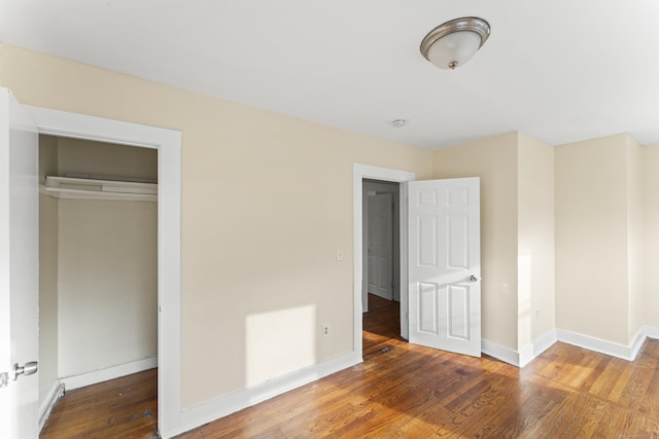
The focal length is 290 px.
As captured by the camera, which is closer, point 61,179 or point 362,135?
point 61,179

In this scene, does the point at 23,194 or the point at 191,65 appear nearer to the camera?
the point at 23,194

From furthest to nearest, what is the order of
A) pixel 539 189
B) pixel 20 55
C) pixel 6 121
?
1. pixel 539 189
2. pixel 20 55
3. pixel 6 121

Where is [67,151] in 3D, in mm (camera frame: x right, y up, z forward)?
(-2344, 608, 2576)

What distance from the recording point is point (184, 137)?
2072mm

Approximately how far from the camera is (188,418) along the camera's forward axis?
204 centimetres

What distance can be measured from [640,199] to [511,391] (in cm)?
296

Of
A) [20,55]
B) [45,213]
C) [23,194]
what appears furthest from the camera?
[45,213]

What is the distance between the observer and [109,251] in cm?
270

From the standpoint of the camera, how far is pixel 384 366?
2936 mm

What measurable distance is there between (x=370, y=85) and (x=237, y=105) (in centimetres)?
106

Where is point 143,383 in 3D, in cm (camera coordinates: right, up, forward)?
(-168, -149, 261)

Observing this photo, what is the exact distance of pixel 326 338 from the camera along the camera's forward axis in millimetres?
2789

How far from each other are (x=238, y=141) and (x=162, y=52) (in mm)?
773

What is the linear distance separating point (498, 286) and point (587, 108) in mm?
1816

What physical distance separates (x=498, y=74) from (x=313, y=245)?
1914mm

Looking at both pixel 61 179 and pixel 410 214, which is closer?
pixel 61 179

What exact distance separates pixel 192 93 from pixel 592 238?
433 cm

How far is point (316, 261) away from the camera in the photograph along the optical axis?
2740 mm

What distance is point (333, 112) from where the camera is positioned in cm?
250

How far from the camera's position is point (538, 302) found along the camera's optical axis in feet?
10.7

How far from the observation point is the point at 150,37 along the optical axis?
1.50m

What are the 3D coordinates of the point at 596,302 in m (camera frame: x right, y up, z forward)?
(3.04, -0.95, 3.27)
